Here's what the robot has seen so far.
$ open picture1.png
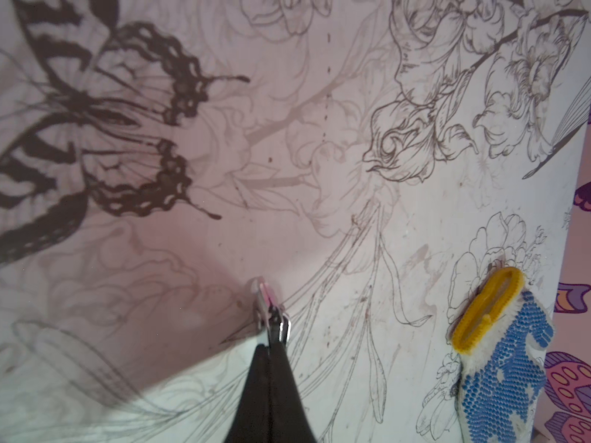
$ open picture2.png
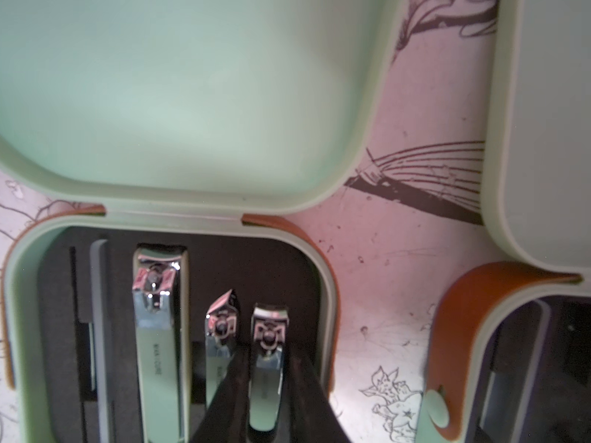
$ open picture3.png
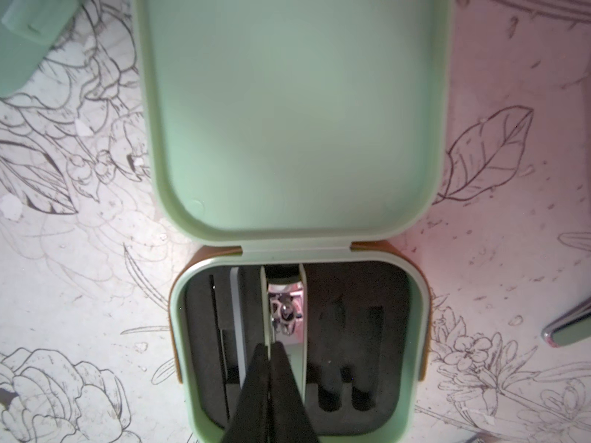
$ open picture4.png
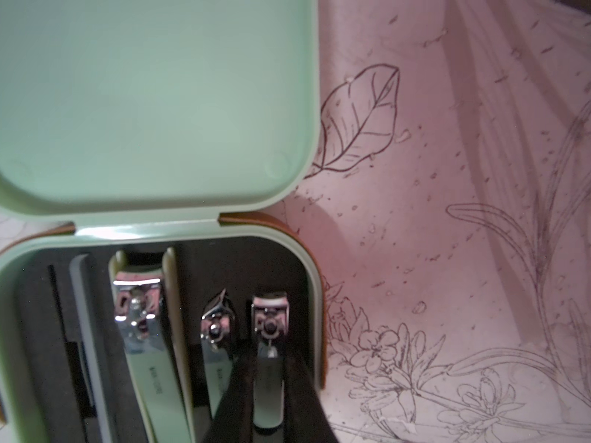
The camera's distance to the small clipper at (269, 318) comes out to 8 cm.
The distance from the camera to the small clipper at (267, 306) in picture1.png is 10 cm.
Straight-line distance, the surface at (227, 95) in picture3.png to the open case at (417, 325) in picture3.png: 12 cm.
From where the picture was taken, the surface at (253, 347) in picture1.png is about 11 cm away.
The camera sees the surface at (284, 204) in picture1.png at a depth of 10 cm.
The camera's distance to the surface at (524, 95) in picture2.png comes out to 10 cm.
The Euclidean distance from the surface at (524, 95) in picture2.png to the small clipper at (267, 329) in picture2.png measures 12 cm.
